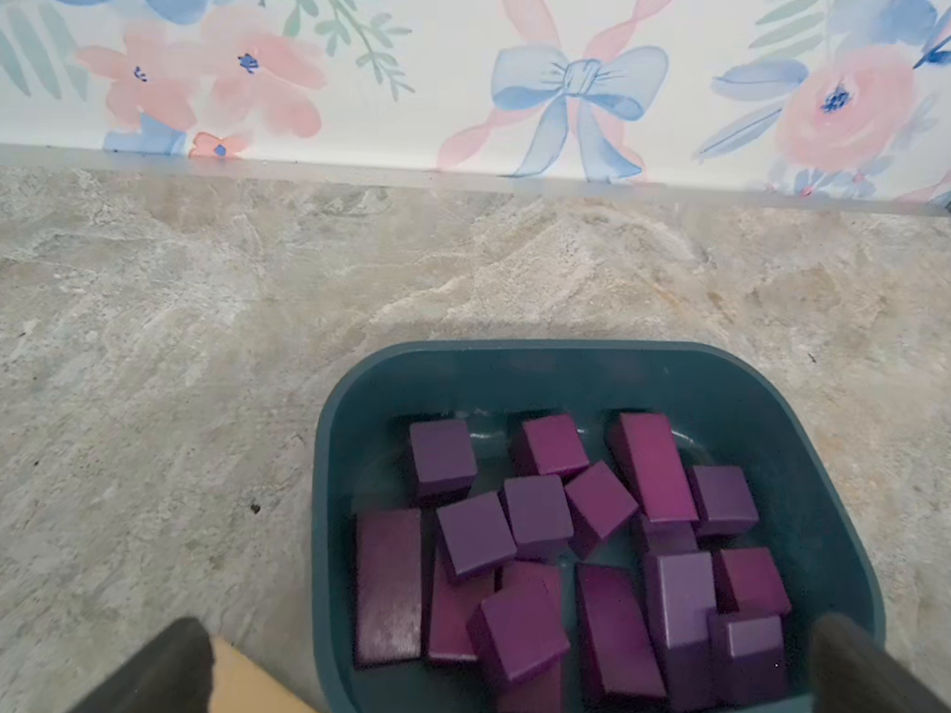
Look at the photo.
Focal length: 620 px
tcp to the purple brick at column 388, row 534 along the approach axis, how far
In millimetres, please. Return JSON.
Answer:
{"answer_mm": 138}
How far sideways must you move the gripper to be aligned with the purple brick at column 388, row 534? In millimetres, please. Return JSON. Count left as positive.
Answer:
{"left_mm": 56}
